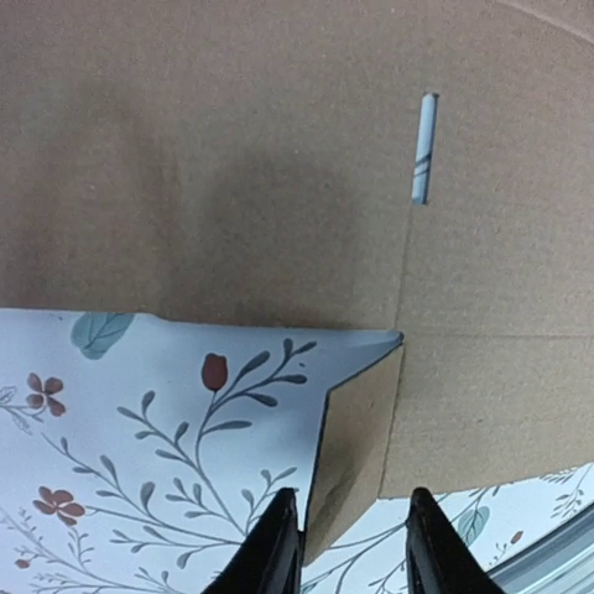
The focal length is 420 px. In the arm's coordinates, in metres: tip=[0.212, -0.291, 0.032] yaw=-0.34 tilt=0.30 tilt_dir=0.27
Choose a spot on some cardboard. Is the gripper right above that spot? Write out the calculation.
Cardboard: pixel (176, 160)
Going straight down, the gripper lands at: (328, 436)
Offset right in the picture: about -0.037 m
Offset up in the picture: about 0.081 m
Picture right, in the arm's axes = (cos(yaw), sin(yaw)) = (cos(-0.34), sin(-0.34)) = (0.943, -0.333)
Picture up, in the arm's axes = (-sin(yaw), cos(yaw)) = (0.333, 0.943)
Move = offset right * picture right + offset up * picture up = -0.037 * (0.943, -0.333) + 0.081 * (0.333, 0.943) = (-0.008, 0.089) m
New position = tip + move = (0.212, -0.291) + (-0.008, 0.089) = (0.204, -0.202) m
Distance to move = sqrt((-0.008)^2 + 0.089^2) = 0.089 m
Lined up (within 0.02 m)? 0.089 >= 0.02, so no
